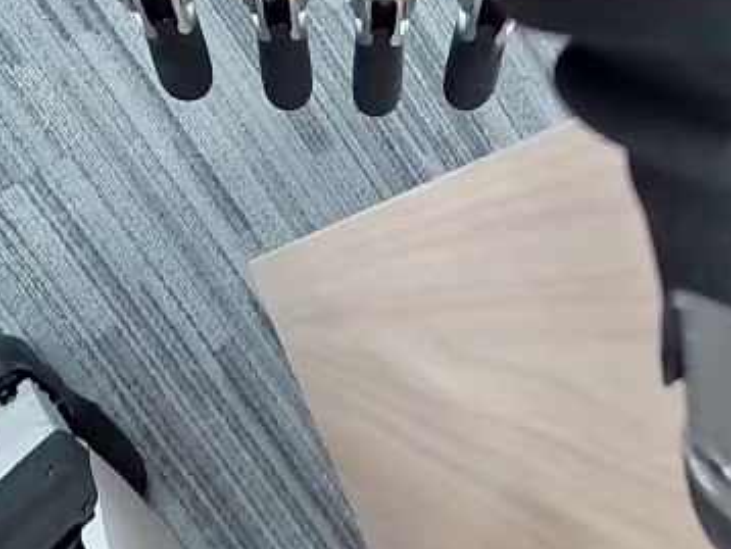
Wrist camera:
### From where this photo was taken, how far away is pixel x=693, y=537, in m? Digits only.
0.18

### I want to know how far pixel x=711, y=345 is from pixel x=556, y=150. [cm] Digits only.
11

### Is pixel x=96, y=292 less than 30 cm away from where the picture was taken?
no

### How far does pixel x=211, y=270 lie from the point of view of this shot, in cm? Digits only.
60

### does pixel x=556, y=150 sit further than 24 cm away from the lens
no

